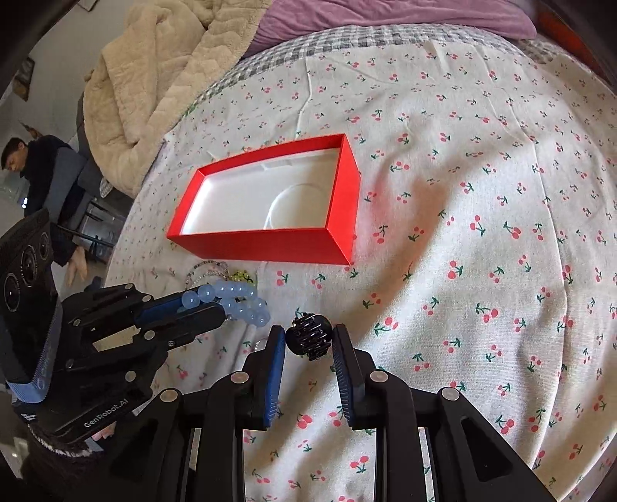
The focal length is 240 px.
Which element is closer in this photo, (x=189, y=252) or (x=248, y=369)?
(x=248, y=369)

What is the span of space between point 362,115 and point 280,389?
11.41 inches

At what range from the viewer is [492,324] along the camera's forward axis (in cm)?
12.7

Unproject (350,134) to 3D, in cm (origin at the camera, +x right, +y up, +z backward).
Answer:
(4.6, 15.3, -23.1)

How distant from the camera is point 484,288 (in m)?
0.139

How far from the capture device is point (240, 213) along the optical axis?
0.208 metres

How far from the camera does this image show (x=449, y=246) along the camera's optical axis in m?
0.152

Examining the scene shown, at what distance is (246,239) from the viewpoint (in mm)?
179

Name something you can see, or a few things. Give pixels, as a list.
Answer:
- beige blanket (162, 85)

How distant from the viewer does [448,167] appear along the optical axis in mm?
175

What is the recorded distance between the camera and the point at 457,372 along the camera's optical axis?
4.97 inches

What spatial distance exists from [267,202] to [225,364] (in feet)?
0.498

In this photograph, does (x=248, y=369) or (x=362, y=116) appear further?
(x=362, y=116)

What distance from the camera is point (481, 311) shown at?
133 mm

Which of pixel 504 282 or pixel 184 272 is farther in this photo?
pixel 184 272

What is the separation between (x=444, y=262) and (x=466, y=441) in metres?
0.135

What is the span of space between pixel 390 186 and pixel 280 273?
0.127 metres

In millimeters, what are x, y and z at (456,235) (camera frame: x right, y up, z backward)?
(109, 27, -152)
